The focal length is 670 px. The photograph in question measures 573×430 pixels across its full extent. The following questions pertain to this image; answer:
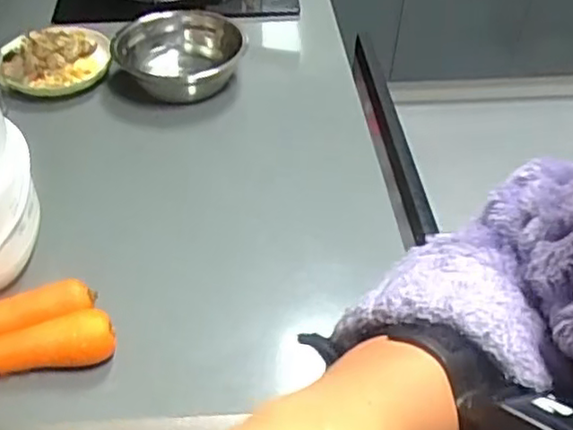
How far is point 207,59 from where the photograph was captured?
1.121 metres

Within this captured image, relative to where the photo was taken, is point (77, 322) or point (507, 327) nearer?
point (507, 327)

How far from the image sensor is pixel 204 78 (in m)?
0.999

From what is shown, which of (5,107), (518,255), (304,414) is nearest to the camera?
(304,414)

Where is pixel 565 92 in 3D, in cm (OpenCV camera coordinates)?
(106.4, -46.3, 272.2)

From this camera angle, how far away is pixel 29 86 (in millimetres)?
1010

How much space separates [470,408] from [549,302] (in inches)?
2.33

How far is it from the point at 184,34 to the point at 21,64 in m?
0.261

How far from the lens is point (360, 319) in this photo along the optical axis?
0.321 m

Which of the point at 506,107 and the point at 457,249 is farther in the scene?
the point at 506,107

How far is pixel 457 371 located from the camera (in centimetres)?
28.8

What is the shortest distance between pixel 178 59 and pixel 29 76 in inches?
9.32

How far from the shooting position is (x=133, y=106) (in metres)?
0.997

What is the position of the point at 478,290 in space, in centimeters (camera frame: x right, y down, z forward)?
(8.5, 3.4, 30.5)

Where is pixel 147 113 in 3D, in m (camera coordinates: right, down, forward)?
(-0.206, -0.150, 0.992)

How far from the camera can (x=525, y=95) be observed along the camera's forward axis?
2.720m

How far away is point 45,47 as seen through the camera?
106.5 cm

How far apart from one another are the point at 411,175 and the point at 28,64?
61.2 centimetres

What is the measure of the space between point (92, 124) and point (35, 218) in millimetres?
293

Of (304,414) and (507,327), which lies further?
(507,327)

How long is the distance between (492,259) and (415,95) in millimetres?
2432

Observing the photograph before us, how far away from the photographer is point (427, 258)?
334 millimetres

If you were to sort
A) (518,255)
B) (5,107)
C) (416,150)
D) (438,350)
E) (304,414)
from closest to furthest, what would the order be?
(304,414)
(438,350)
(518,255)
(5,107)
(416,150)
